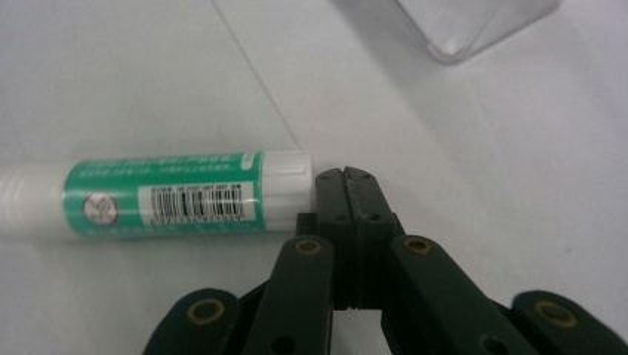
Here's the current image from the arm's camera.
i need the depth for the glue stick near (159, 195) about 0.101 m
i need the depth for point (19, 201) about 0.104 m
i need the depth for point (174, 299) about 0.108 m
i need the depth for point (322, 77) about 0.125 m
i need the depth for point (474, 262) about 0.108 m
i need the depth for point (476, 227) about 0.110 m
